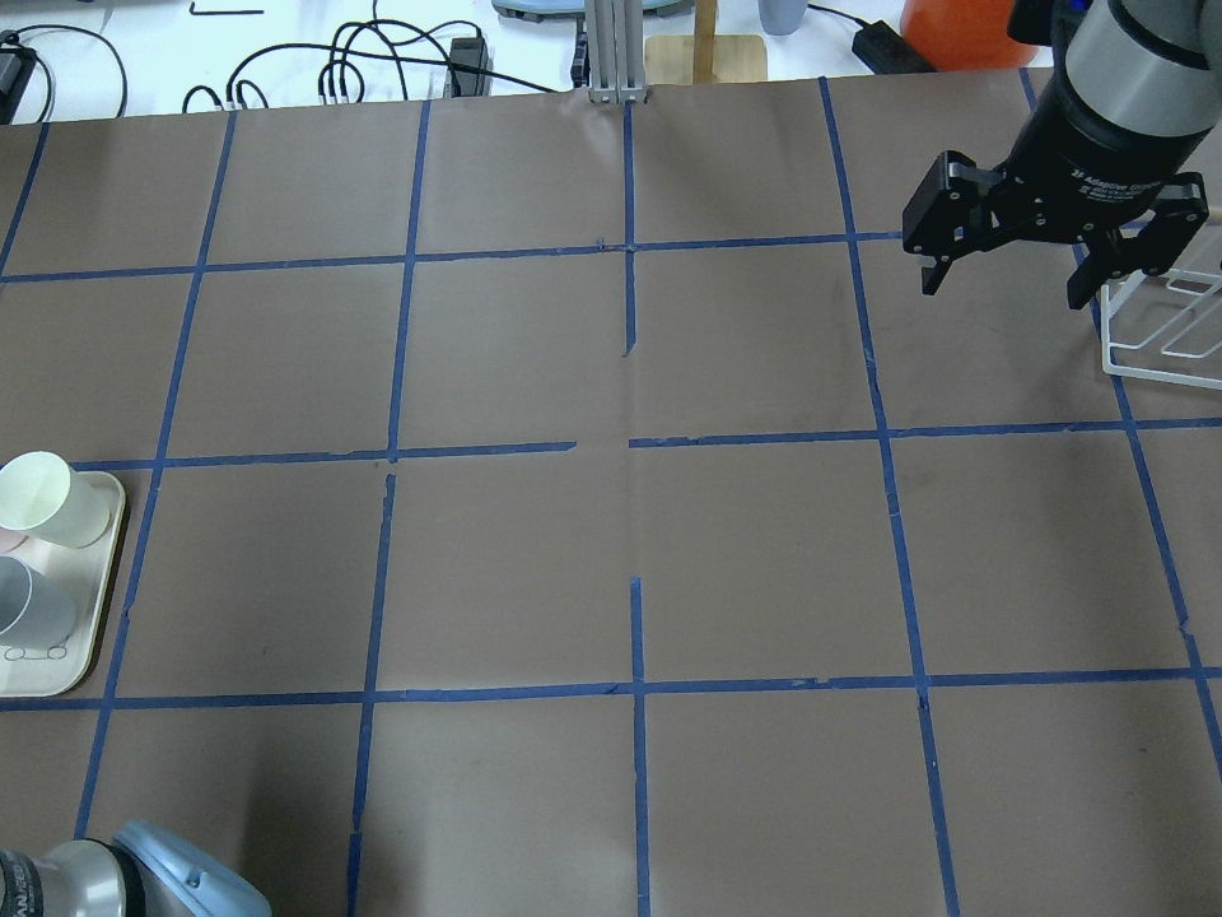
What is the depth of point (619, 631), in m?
0.81
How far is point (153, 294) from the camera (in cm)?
99.4
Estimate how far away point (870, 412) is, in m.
0.88
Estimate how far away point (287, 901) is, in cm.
73.1
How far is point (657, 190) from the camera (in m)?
1.01
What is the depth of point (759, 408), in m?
0.89
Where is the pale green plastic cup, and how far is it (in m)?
(38, 493), 0.850 m
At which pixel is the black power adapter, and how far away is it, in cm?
(882, 49), 115.6 cm
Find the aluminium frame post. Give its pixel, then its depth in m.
(616, 28), 0.971 m
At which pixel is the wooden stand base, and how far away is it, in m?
(703, 55), 1.139 m
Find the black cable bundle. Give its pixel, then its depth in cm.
(461, 54), 121.5 cm
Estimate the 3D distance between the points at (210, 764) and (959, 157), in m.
0.75
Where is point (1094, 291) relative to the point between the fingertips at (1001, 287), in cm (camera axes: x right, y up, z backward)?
4.5, -0.8, 2.7
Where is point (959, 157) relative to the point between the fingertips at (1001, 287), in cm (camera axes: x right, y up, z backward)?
-6.1, 5.3, 8.8
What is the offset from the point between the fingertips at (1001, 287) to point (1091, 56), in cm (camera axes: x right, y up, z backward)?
-3.9, 6.6, 18.0
